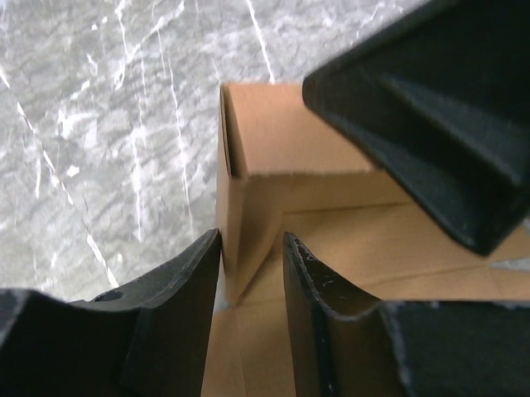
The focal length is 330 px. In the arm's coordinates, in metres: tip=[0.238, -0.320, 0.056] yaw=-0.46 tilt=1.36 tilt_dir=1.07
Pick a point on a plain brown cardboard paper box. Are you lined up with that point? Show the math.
Plain brown cardboard paper box: at (291, 175)
Going straight down, the gripper lands at: (251, 239)
Gap right in the image ≈ 0.004 m
Gap up in the image ≈ 0.002 m
Image right, in the arm's axes = (cos(yaw), sin(yaw)) = (cos(-0.46), sin(-0.46)) = (0.896, -0.444)
Image up, in the arm's axes = (-sin(yaw), cos(yaw)) = (0.444, 0.896)
Move = gap right × image right + gap up × image up = 0.004 × (0.896, -0.444) + 0.002 × (0.444, 0.896) = (0.004, 0.000) m
New position = tip + move = (0.238, -0.320) + (0.004, 0.000) = (0.242, -0.320) m
Length of the move = √(0.004² + 0.000²) = 0.004 m
Lined up (within 0.02 m)? 0.004 < 0.02, so yes
